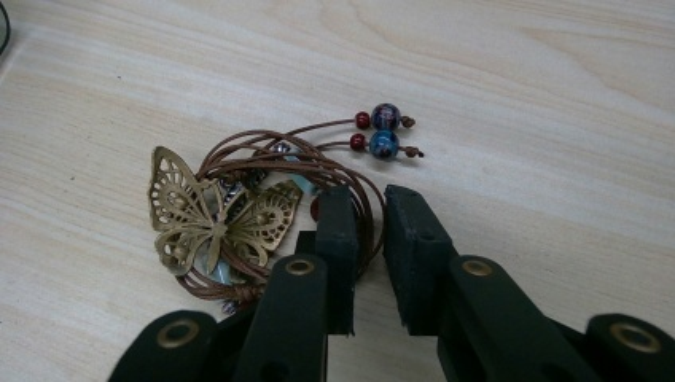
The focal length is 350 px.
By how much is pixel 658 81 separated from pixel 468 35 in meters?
0.068

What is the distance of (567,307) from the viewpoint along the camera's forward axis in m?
0.104

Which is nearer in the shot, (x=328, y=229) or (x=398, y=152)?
(x=328, y=229)

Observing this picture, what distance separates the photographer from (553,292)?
0.106m

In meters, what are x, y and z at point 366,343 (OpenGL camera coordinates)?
(0.009, -0.046, -0.105)

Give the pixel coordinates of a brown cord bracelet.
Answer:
(215,218)

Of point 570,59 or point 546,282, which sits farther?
point 570,59

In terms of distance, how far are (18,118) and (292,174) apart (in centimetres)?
11.3

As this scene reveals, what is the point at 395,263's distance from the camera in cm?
8.2

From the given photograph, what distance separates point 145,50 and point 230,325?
0.127 meters

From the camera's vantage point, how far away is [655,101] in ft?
0.397

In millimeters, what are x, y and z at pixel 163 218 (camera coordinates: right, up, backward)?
(-56, -9, -111)

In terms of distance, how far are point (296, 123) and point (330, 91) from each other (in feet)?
0.058

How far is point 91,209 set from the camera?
123 millimetres

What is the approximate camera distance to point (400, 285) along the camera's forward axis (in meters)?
0.078

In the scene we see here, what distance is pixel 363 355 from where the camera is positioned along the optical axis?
0.342ft

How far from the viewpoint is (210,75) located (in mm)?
135

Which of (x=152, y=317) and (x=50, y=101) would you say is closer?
(x=152, y=317)
